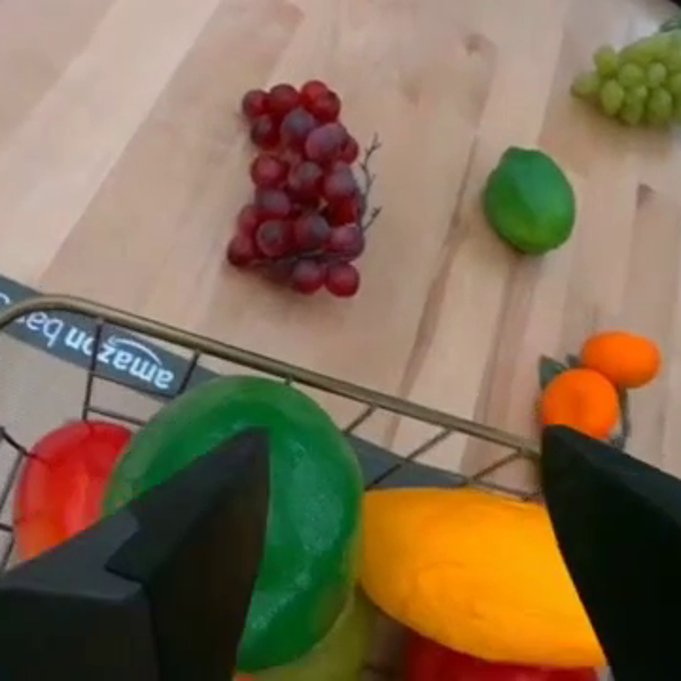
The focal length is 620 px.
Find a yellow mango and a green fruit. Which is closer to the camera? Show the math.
Yellow mango: pixel (462, 566), depth ≈ 19.9 cm
Green fruit: pixel (528, 192), depth ≈ 37.2 cm
Comparison: 19.9 < 37.2
Answer: yellow mango
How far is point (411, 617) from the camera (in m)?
0.20
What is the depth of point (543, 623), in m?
0.20
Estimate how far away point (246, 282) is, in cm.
32.3
